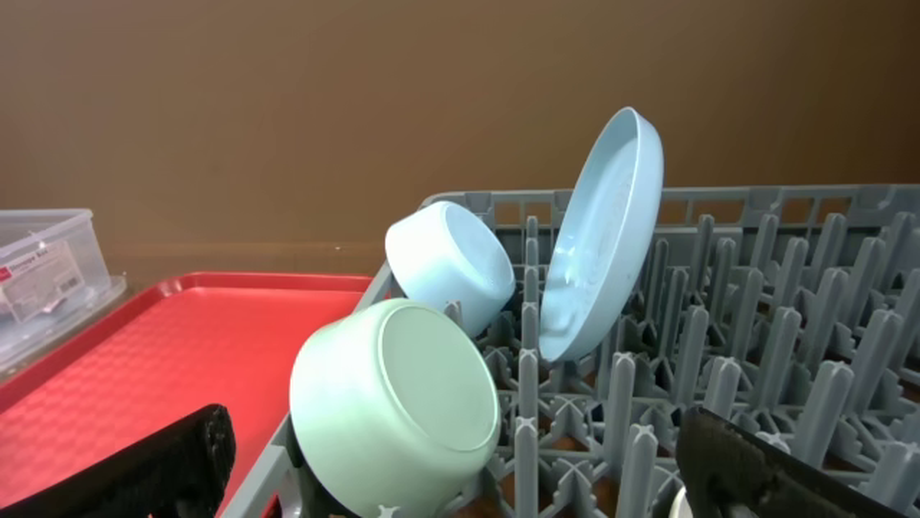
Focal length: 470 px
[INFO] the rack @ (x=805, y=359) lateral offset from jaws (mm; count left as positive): -265
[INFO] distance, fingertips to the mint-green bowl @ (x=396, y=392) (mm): 121
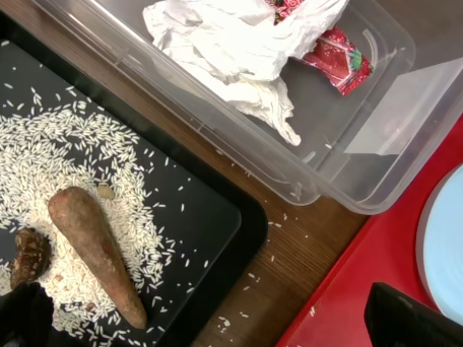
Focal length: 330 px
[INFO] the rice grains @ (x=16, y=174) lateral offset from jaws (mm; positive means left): 149
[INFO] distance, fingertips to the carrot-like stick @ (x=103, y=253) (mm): 166
